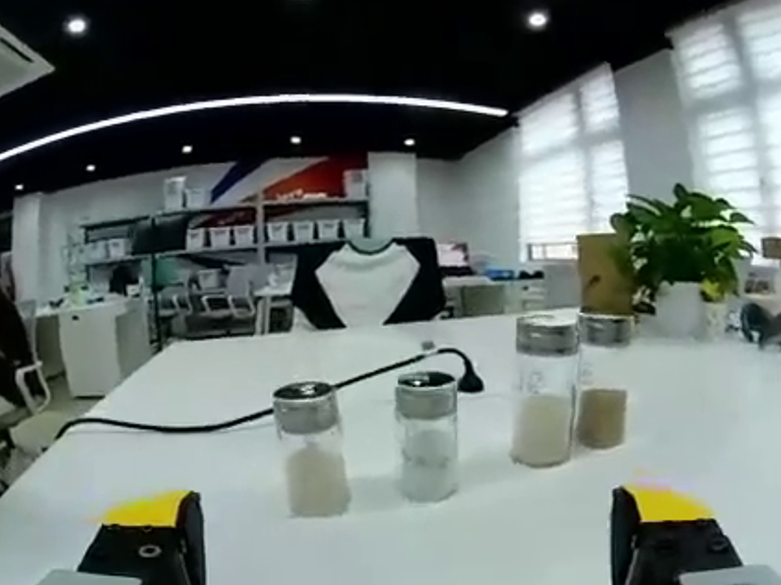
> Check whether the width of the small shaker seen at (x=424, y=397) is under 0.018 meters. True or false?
False.
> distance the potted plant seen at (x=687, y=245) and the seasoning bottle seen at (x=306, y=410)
0.871 meters.
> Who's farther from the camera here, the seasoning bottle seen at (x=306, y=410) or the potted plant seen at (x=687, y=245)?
The potted plant.
